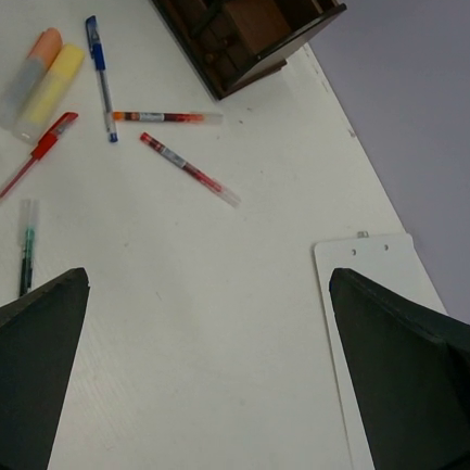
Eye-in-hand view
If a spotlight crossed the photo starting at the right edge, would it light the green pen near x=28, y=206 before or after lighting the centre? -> after
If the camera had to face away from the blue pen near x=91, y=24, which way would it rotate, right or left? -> right
